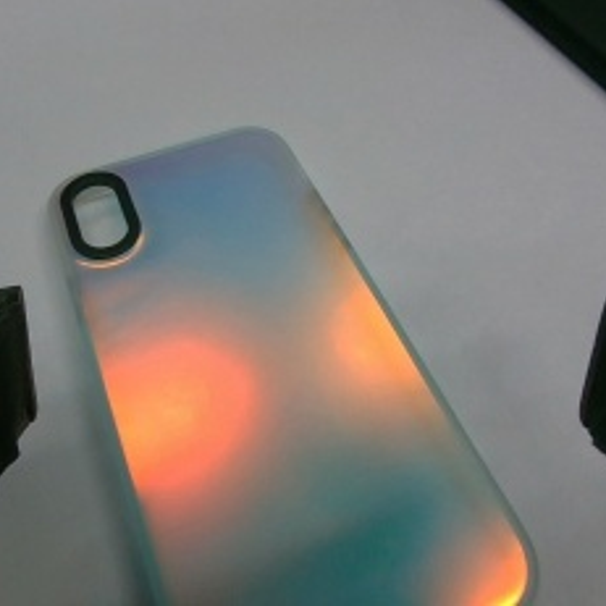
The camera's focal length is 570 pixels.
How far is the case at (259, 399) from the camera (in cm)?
14.0
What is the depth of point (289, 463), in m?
0.131
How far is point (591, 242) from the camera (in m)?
0.168
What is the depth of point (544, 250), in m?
0.165
